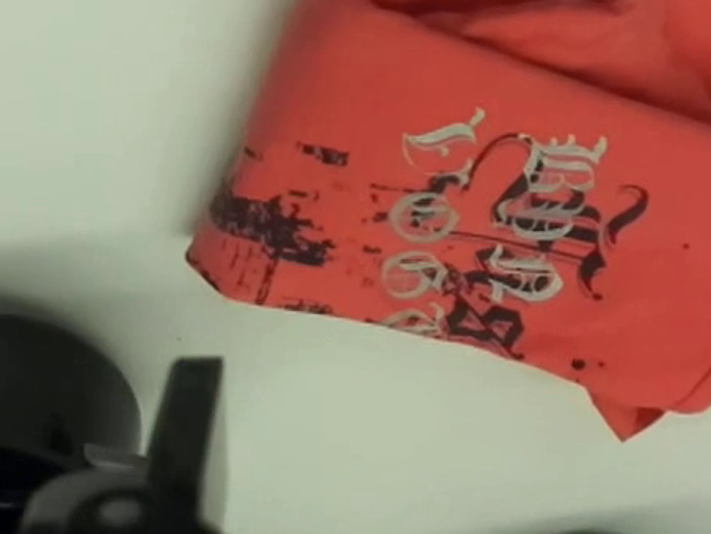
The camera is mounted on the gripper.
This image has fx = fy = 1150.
1. distance from camera to pixel x=470, y=443? Answer in cm. Digits only.
51.9
2. What is the depth separation between pixel x=305, y=228 and pixel x=697, y=525, the farther of the two? Answer in cm. Digits only.
17.3
3. Is pixel x=603, y=468 or pixel x=638, y=215 the nearer one?
pixel x=638, y=215
4. what is distance of pixel x=631, y=424 to the camera
Answer in cm. Digits only.
47.0
5. Pixel x=631, y=424 is how far from pixel x=697, y=525? Answer in cm. Digits only.
12.9
